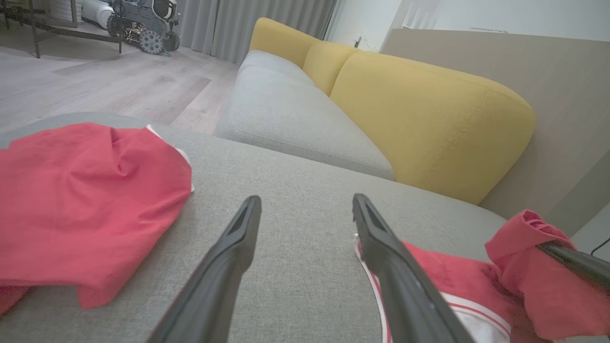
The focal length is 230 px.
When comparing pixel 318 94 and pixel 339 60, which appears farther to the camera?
pixel 339 60

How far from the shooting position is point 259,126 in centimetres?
62.1

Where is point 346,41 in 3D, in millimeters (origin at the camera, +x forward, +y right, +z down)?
(2397, 424, -1461)

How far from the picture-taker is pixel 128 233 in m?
0.168

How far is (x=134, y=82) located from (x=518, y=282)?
194.5 centimetres

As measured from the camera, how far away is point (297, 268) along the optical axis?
23.1 cm

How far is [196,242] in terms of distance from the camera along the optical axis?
21.6cm

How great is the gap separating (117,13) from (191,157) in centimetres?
286.0

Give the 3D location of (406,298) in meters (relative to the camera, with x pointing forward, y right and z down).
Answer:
(0.062, 0.027, 0.032)

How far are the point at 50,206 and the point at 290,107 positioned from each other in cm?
69.4

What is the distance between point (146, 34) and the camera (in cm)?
211.3

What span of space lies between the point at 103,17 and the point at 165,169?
10.565 ft

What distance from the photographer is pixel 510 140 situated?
0.672 meters

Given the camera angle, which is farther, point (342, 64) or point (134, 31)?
point (134, 31)

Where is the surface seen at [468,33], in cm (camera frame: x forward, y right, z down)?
(103.5, 75.1, -68.6)

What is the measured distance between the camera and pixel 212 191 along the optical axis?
28.2 cm

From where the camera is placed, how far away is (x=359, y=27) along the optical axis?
2.149 metres

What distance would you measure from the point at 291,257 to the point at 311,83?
1.636 metres

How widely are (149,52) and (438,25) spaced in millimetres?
2491

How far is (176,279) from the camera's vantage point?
0.600 ft

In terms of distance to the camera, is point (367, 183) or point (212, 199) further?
point (367, 183)

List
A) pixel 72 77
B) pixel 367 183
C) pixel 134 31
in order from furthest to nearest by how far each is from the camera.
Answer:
pixel 134 31 > pixel 72 77 > pixel 367 183

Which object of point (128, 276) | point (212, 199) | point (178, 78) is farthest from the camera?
point (178, 78)
